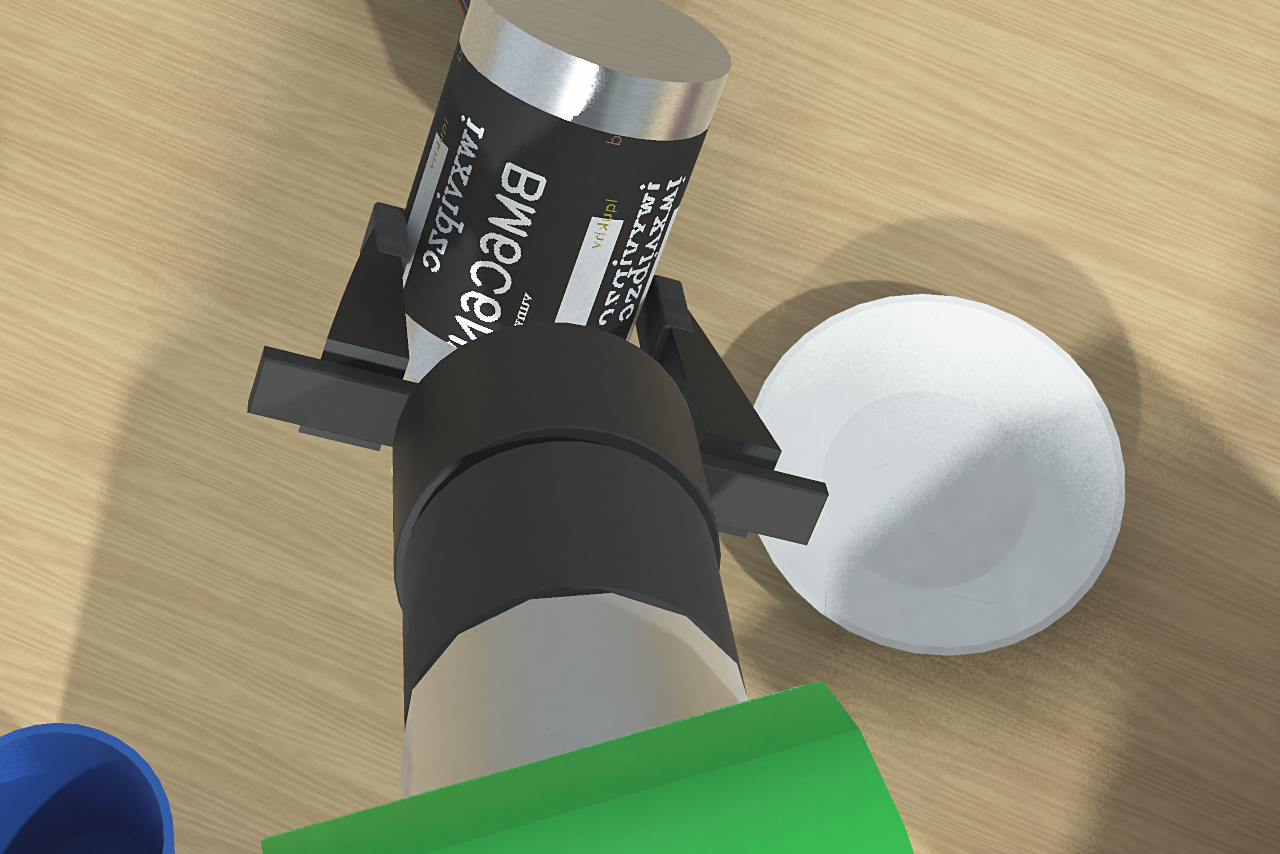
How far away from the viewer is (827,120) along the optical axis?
958mm

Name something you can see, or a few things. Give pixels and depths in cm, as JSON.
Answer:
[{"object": "plate", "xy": [944, 473], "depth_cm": 90.2}]

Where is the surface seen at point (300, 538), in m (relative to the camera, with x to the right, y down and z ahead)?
(-0.124, 0.041, 0.883)

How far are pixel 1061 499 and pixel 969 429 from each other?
0.044m

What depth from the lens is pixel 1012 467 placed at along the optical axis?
0.904 metres

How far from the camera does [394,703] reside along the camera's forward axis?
863 millimetres

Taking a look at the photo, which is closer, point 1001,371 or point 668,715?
point 668,715

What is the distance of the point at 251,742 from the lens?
33.67 inches

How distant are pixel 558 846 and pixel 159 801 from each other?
42.0 centimetres

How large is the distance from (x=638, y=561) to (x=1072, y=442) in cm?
48.9

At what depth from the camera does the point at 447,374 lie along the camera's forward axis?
0.502 m

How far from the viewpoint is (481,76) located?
0.560m

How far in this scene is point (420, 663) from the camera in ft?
1.421

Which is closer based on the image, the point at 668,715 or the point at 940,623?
the point at 668,715

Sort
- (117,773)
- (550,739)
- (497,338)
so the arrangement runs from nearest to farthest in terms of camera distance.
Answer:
(550,739) → (497,338) → (117,773)

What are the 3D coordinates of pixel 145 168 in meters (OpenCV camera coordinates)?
(-0.192, -0.100, 0.934)

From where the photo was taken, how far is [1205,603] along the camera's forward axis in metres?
0.893

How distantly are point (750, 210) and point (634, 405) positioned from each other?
0.465 metres
